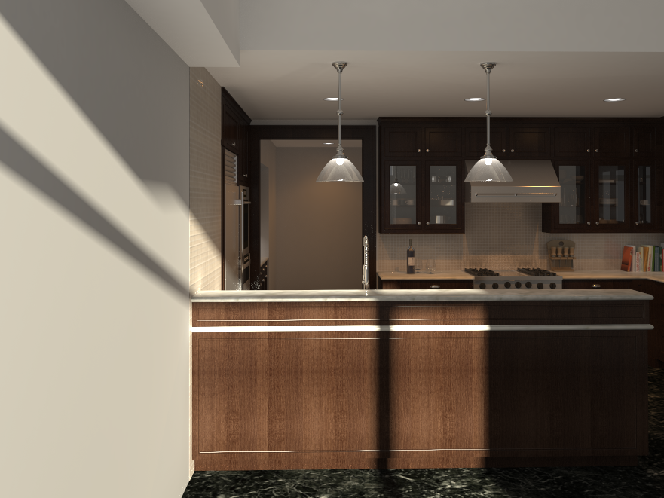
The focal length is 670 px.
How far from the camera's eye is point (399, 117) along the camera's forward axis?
7032 mm

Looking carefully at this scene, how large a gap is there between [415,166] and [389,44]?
10.5 ft

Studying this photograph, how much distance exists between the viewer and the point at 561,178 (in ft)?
23.4

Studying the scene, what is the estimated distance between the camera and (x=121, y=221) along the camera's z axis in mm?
2658

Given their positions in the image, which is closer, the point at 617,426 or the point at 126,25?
the point at 126,25

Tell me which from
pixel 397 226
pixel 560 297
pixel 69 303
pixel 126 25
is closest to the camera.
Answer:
pixel 69 303

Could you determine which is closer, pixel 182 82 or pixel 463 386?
pixel 182 82

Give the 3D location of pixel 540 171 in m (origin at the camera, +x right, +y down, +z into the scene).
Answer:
(2.21, -0.82, 6.98)

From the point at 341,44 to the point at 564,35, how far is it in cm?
136

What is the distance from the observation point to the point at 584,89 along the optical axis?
17.4 ft

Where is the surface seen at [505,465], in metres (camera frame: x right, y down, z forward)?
(1.09, 1.36, 4.30)

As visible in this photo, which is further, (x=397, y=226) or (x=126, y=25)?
(x=397, y=226)

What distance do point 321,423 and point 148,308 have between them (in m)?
1.56

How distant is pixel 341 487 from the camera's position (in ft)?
13.2

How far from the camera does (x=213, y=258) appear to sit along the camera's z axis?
492 cm

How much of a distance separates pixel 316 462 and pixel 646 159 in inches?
199

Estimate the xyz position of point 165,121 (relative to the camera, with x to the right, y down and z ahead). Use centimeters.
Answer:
(-85, -65, 336)

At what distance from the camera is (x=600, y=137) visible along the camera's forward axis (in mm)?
7102

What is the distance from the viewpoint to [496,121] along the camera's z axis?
278 inches

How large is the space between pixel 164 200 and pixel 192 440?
162 centimetres

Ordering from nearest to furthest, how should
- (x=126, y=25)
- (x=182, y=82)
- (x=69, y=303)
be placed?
(x=69, y=303) → (x=126, y=25) → (x=182, y=82)

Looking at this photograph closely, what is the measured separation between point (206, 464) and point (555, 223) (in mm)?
4584

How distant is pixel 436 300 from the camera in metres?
4.13
